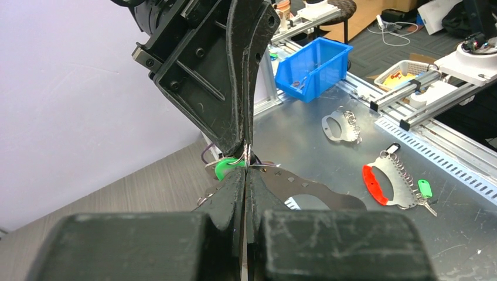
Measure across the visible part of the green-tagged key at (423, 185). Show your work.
Physical span ≈ 4.3 cm
Endpoints: (422, 179), (427, 197)
Span in pixels = √((427 - 422)² + (197 - 179)²) = 19 px
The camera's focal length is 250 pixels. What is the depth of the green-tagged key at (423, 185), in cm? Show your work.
Distance from the camera = focal length · physical span / span in pixels = 250 · 4.3 / 19 = 56.6 cm
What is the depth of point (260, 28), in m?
0.183
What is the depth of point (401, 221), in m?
0.034
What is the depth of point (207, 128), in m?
0.163
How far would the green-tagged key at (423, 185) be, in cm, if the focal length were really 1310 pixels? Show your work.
Distance from the camera = focal length · physical span / span in pixels = 1310 · 4.3 / 19 = 296.5 cm
